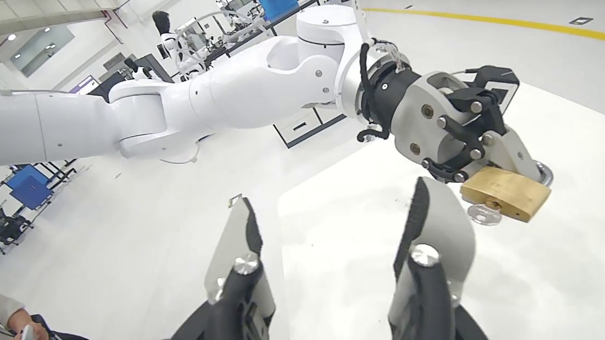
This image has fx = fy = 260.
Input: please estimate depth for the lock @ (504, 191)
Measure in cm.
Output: ~16.7 cm.
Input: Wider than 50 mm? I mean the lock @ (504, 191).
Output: No.
